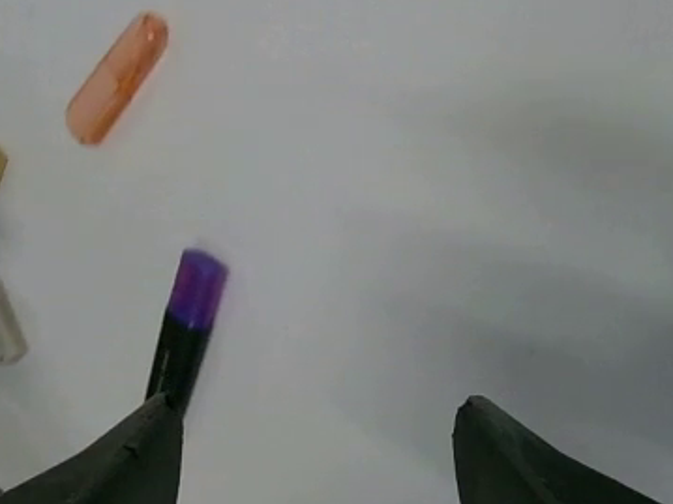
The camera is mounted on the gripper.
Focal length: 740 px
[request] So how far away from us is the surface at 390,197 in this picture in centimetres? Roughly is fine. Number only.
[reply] 31
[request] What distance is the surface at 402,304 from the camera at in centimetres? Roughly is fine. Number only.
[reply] 31
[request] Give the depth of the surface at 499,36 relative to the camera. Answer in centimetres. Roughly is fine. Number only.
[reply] 28
